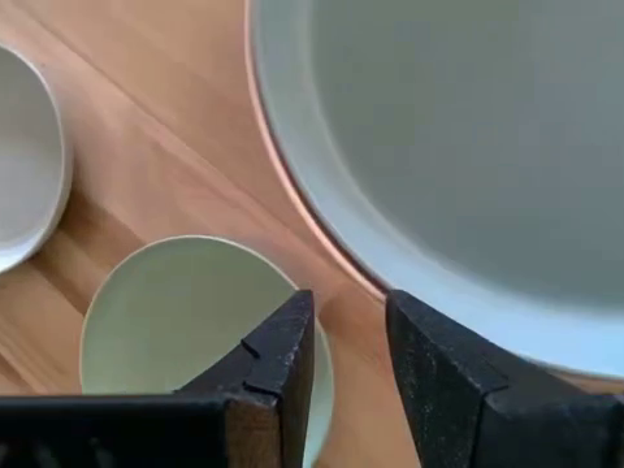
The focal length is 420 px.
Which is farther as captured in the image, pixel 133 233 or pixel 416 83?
pixel 133 233

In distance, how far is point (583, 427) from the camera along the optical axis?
0.043 meters

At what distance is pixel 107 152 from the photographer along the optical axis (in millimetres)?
347

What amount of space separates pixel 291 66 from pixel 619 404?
6.03 inches

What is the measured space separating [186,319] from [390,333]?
24.9 cm

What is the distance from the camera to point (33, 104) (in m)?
0.363

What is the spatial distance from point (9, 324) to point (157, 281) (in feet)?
0.566

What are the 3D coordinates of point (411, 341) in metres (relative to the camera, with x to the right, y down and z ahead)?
(0.021, 0.023, 0.091)

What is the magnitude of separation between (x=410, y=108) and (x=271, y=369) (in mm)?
137

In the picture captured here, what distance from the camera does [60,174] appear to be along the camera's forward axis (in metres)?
0.356

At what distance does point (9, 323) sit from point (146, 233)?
16.5 cm

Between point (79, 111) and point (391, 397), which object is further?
point (79, 111)

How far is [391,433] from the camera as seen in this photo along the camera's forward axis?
0.971 ft

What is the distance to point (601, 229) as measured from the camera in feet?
0.519

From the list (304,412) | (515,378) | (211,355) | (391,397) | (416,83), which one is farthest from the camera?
(211,355)

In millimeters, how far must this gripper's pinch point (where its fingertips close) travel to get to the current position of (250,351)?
45

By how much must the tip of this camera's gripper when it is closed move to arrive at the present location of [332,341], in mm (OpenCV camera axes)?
(2, 59, 195)

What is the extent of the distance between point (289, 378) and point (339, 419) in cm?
26.8

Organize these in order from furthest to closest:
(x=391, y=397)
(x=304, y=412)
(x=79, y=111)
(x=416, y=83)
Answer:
(x=79, y=111), (x=391, y=397), (x=416, y=83), (x=304, y=412)

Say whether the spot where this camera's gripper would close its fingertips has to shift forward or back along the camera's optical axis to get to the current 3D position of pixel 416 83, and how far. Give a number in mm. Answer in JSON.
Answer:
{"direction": "forward", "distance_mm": 61}

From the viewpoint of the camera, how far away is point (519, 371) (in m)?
0.064

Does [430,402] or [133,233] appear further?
[133,233]

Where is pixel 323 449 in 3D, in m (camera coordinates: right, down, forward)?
(0.008, 0.158, 0.308)

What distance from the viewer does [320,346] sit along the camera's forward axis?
28.6 centimetres

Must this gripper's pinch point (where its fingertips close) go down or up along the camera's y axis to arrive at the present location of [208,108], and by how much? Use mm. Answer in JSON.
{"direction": "up", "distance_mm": 114}

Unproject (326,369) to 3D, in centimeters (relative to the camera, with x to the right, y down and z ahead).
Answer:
(1.0, 9.2, 28.4)

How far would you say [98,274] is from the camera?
35.3 cm
